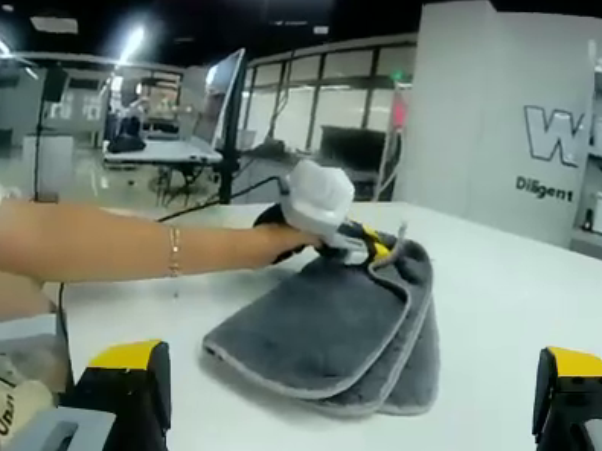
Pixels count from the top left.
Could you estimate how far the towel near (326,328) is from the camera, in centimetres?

I'd estimate 28.4cm.

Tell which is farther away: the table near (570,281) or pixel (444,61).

Pixel (444,61), I'd say.

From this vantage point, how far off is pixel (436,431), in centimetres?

Looks like 18.4cm.

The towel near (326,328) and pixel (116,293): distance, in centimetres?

That's roughly 23.4cm.

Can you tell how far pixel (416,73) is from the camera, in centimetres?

Approximately 266.6cm.

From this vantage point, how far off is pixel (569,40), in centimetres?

Roughly 165.1cm from the viewpoint.

